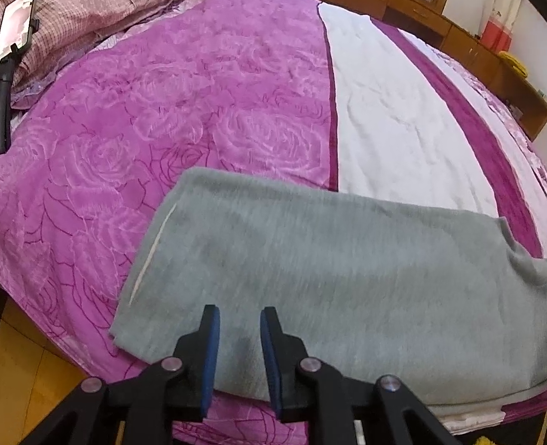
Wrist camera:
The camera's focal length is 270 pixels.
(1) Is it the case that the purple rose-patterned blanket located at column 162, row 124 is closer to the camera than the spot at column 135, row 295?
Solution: Nope.
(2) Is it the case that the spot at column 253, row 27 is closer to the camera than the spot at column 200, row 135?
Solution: Nope.
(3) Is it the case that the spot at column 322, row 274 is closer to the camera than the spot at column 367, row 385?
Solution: Nope.
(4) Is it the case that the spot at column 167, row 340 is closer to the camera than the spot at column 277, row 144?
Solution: Yep.
